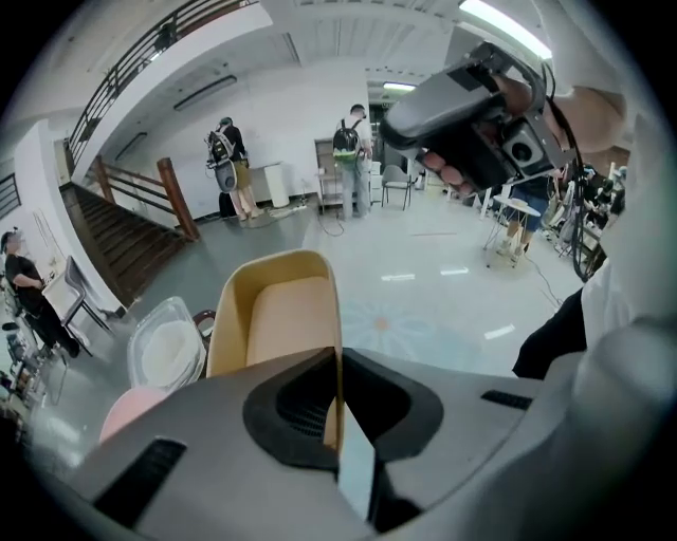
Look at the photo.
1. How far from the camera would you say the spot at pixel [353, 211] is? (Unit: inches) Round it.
I'd estimate 105 in.
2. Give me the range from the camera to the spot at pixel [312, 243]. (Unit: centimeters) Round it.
Estimated at 182 cm.
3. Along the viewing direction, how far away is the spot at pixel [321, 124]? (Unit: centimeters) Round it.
Approximately 211 cm.
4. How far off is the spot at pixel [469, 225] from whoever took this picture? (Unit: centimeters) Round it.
Looks like 221 cm.
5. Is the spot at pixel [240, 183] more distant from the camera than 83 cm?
Yes
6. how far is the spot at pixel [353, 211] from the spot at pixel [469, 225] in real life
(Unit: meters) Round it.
Estimated: 2.02 m.
